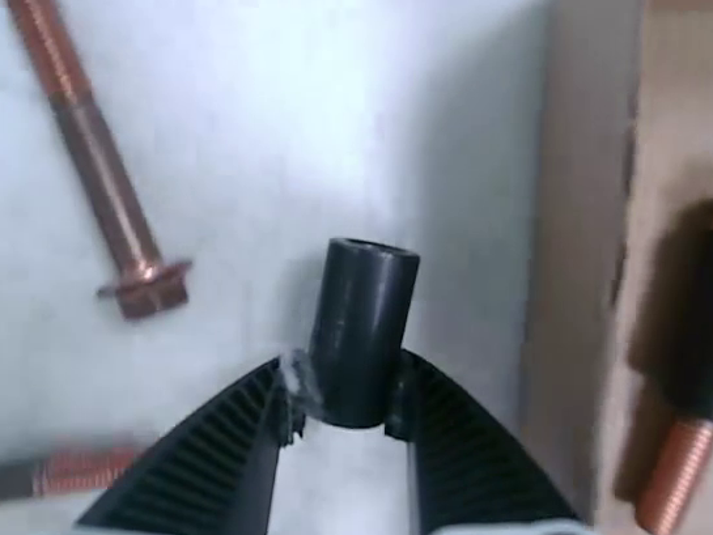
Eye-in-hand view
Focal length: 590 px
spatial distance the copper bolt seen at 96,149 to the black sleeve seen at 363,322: 0.065 m
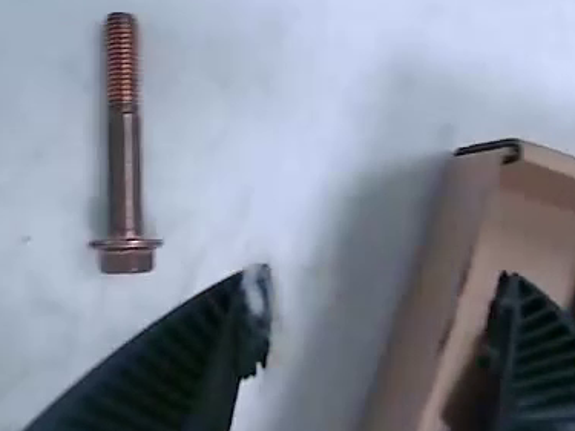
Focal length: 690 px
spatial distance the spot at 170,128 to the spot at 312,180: 0.045 m
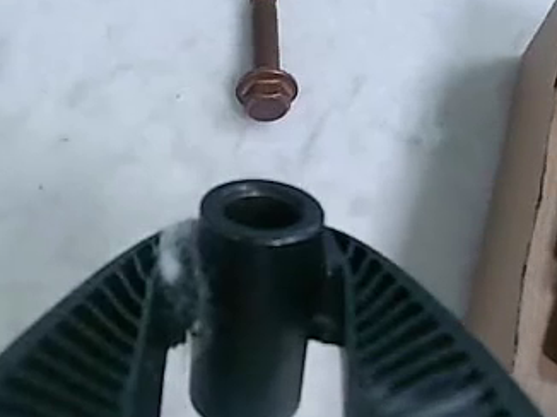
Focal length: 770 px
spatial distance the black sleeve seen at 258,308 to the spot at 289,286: 0.006 m
